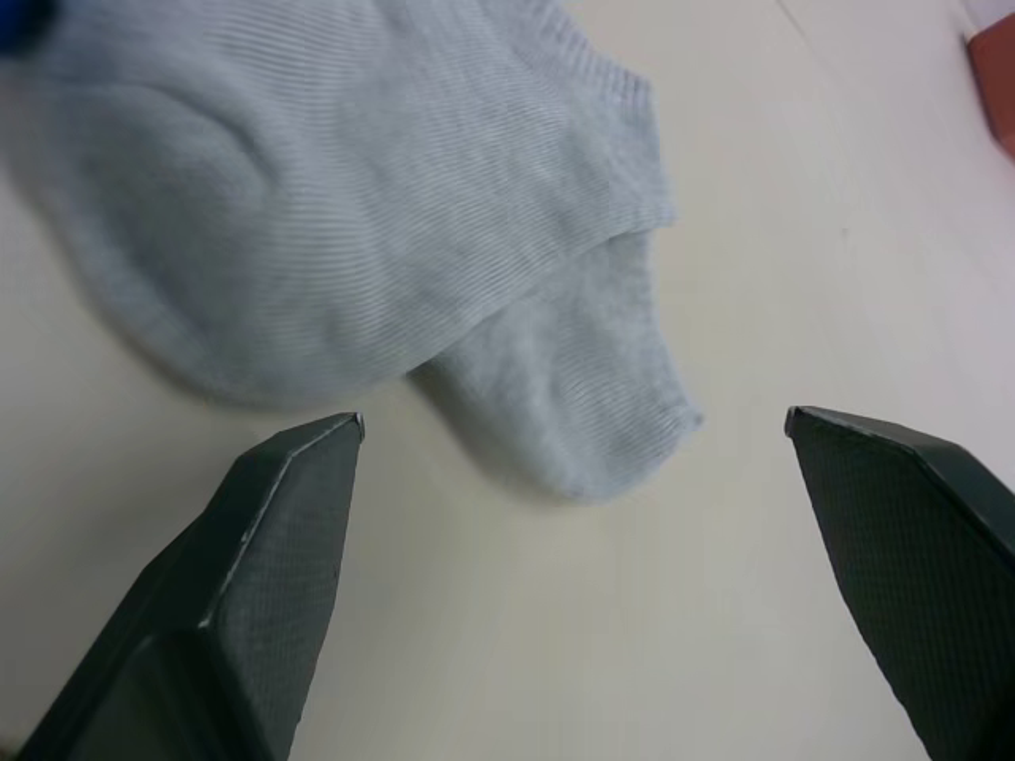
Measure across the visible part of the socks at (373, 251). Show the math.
Real size ~ 12.3 cm
Edge pixels: (62, 251), (649, 251)
Size in the image = 649 - 62 = 587 px
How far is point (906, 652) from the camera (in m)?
0.07
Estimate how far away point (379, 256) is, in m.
0.11
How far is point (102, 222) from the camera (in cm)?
9.4
